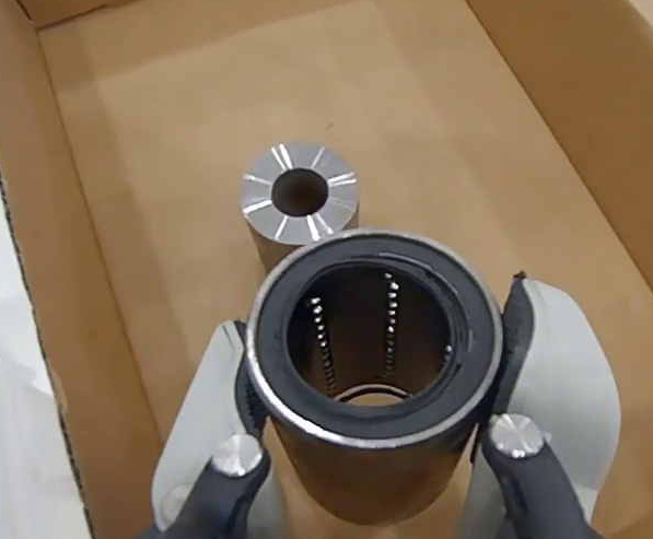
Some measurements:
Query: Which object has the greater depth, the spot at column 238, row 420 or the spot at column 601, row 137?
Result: the spot at column 601, row 137
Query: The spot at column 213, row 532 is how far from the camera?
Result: 2.9 inches
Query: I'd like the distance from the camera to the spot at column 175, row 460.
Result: 3.7 inches
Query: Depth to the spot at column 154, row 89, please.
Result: 9.9 inches
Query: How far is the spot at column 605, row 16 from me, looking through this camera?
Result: 7.3 inches
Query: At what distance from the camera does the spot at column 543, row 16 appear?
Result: 8.5 inches
